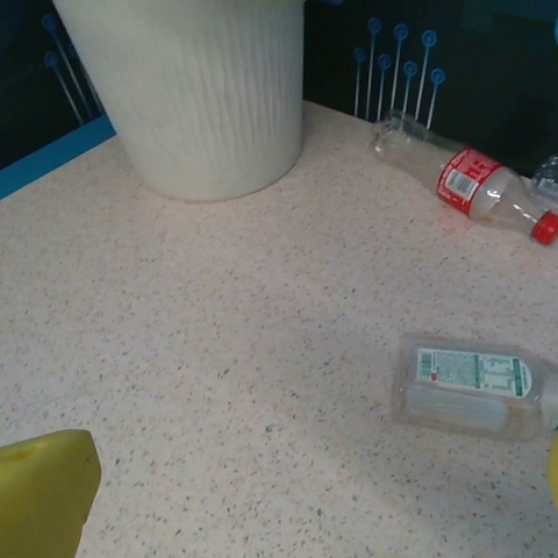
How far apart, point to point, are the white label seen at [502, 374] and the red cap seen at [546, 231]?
Around 190 mm, point to point.
